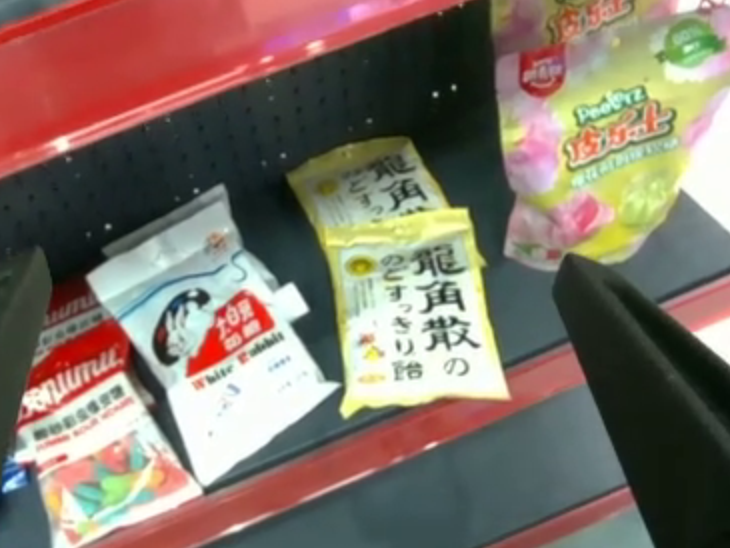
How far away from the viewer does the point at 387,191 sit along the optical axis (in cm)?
65.6

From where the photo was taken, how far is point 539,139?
527 mm

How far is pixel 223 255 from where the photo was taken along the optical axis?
585 millimetres

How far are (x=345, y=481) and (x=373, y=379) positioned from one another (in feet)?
0.300

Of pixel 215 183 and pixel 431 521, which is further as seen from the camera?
pixel 431 521

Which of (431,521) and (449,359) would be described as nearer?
(449,359)

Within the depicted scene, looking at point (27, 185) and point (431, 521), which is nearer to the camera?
point (27, 185)

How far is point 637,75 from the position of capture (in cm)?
51.9

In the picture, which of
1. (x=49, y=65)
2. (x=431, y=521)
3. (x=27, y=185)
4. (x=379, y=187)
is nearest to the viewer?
(x=49, y=65)

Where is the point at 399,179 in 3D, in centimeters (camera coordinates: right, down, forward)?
(3.0, -9.1, 66.5)

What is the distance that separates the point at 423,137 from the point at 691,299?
0.951 feet

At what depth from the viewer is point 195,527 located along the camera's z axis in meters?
0.514

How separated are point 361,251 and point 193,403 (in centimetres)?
20.6

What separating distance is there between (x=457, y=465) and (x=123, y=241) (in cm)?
54.8

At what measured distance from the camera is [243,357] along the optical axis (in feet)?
1.783

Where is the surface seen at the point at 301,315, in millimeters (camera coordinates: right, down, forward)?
(-57, 38, 583)

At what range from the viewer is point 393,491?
89.9cm

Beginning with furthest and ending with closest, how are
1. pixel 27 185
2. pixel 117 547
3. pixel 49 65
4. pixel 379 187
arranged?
pixel 379 187
pixel 27 185
pixel 117 547
pixel 49 65

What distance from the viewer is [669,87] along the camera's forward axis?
52.4 centimetres

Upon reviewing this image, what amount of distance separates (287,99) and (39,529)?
0.441 meters

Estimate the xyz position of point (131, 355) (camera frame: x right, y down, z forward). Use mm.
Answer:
(-201, 71, 546)

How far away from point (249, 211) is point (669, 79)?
1.223 ft

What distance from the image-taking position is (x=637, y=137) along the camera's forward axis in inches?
21.52
